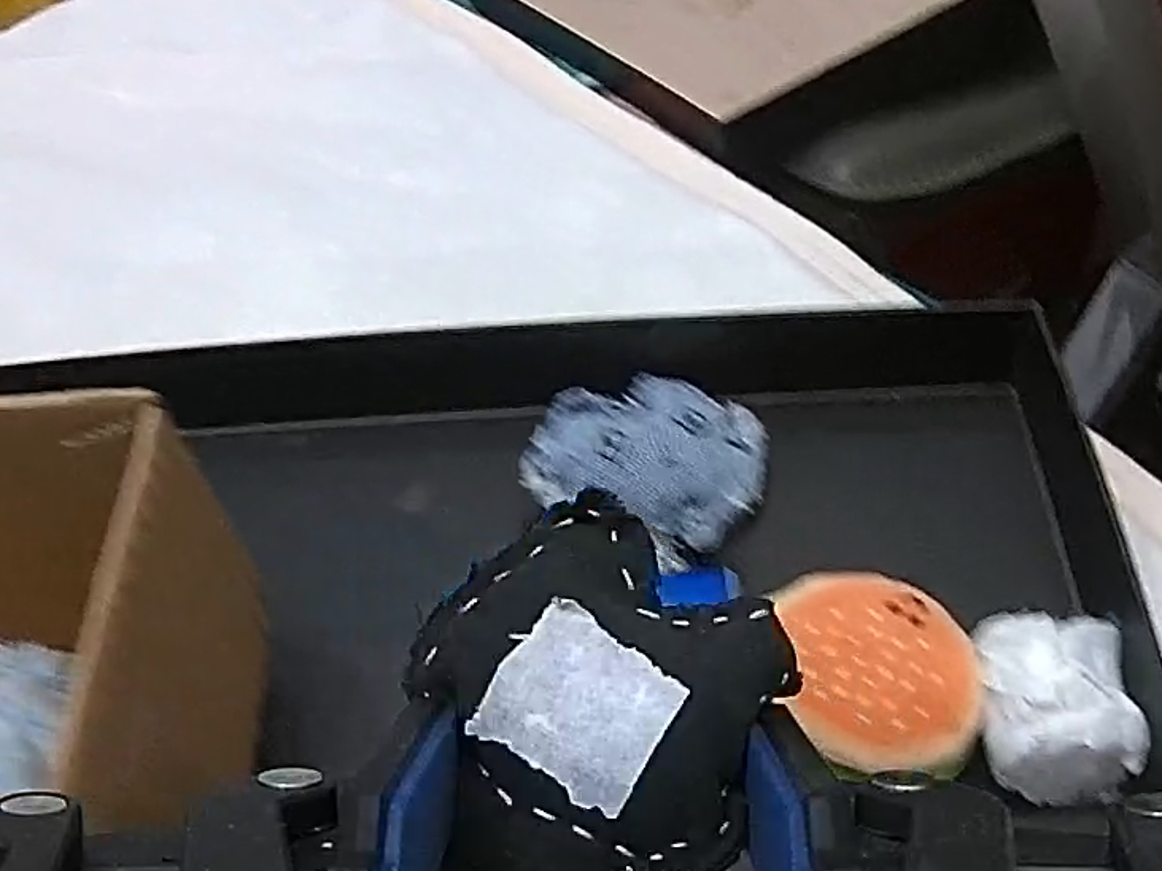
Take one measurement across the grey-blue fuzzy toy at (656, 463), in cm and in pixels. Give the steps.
Real size ≈ 6.5 cm
Edge pixels: (545, 413), (757, 509)
Size in the image = √((757 − 545)² + (509 − 413)²) = 233 px
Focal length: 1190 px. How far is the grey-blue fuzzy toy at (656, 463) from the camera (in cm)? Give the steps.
Depth = focal length × real size / size in the image = 1190 × 6.5 / 233 = 33.2 cm
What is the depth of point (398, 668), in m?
0.308
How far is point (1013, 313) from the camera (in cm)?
34.1
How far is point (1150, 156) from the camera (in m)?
0.522
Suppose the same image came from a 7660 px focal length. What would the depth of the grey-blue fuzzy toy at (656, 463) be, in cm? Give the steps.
Depth = focal length × real size / size in the image = 7660 × 6.5 / 233 = 213.7 cm
